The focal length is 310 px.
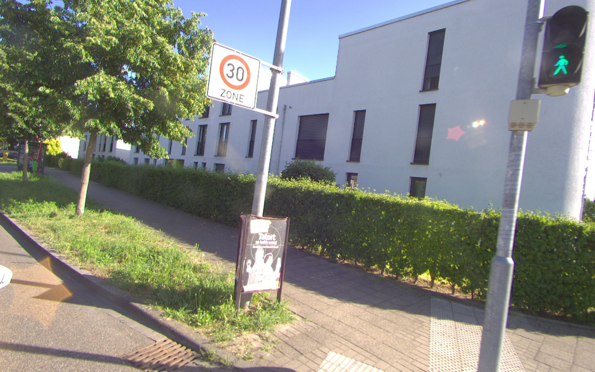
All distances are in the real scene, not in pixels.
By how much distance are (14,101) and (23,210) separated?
35.9 ft

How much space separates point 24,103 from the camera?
1381 cm

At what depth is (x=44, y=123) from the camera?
1424 cm

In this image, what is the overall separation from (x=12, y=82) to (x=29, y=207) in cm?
957

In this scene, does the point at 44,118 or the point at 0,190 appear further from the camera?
the point at 44,118

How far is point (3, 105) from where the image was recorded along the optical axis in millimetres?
13930

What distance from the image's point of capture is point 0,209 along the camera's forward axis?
8643mm

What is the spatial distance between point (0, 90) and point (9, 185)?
4131 millimetres

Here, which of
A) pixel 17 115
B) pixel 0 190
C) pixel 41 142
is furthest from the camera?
pixel 41 142

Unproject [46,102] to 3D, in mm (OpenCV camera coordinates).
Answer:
(-11279, -3934, 13647)

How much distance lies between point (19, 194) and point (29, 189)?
1675 millimetres

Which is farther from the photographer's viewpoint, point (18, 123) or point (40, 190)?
point (18, 123)

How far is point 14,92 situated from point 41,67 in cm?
892

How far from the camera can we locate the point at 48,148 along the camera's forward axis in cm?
2581

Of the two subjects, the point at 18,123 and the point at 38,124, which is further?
the point at 38,124

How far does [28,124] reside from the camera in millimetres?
13627

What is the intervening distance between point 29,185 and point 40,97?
3.83 metres

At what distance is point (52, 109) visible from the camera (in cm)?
1452

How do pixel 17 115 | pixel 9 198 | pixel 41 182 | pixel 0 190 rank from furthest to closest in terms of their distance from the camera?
pixel 41 182 > pixel 17 115 > pixel 0 190 > pixel 9 198

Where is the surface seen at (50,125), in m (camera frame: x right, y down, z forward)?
(-11.75, -3.15, 14.48)

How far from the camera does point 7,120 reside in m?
13.6

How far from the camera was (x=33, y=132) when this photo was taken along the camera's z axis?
46.8ft

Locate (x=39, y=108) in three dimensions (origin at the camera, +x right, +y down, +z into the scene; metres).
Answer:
(-11.64, -3.73, 13.70)
